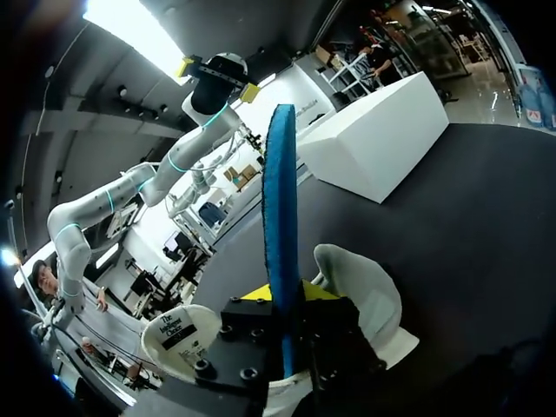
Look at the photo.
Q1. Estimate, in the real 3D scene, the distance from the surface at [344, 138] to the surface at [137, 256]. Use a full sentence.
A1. The estimated distance from the surface at [137, 256] to the surface at [344, 138] is 6658 millimetres.

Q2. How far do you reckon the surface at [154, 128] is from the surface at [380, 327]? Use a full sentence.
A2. The 3D distance between the surface at [154, 128] and the surface at [380, 327] comes to 4049 millimetres.

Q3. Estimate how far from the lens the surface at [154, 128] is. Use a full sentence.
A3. From the lens, the surface at [154, 128] is about 2518 millimetres away.

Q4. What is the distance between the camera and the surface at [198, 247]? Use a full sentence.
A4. The estimated depth of the surface at [198, 247] from the camera is 1928 millimetres.

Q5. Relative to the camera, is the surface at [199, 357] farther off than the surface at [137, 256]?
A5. no

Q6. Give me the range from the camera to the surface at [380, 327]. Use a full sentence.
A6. From where the picture was taken, the surface at [380, 327] is about 108 millimetres away.

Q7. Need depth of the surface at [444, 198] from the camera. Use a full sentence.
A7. In this image, the depth of the surface at [444, 198] is roughly 191 millimetres.

